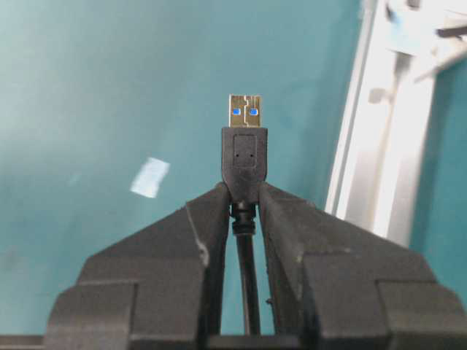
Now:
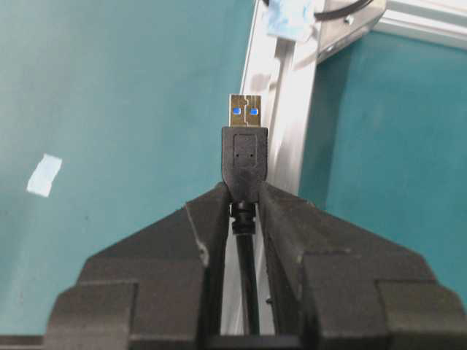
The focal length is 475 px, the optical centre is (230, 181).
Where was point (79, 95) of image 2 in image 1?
[185, 100]
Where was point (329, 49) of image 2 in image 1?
[441, 66]
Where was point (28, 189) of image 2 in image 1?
[133, 189]
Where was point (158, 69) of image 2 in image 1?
[264, 78]
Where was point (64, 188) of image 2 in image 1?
[168, 191]
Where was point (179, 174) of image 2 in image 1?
[281, 183]
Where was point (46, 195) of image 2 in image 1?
[151, 196]
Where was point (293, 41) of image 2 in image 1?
[411, 57]
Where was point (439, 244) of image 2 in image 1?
out of view
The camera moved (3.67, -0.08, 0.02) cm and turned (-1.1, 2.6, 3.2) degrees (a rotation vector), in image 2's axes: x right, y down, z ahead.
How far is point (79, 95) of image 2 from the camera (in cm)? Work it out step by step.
Same point in image 1: (185, 100)
Lens distortion: small
Corrected for the turn = (185, 100) rotated by (1.1, -2.6, -3.2) degrees = (158, 93)
Disparity in x = 158 - 79 = 79 px
Pixels from centre = 158 - 230 = -72 px
Depth = (focal length * move right - pixels from centre * move ahead) / disparity = (475 * 3.67 - (-72) * 0.02) / 79 = (1743.25 - (-1.44)) / 79 = 1744.69 / 79 = 22.1 cm
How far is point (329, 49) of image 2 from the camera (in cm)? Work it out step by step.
Same point in image 1: (441, 66)
Lens distortion: small
Corrected for the turn = (441, 66) rotated by (1.1, -2.6, -3.2) degrees = (410, 48)
Disparity in x = 410 - 329 = 81 px
Pixels from centre = 410 - 230 = 180 px
Depth = (focal length * move right - pixels from centre * move ahead) / disparity = (475 * 3.67 - 180 * 0.02) / 81 = (1743.25 - 3.6) / 81 = 1739.65 / 81 = 21.5 cm
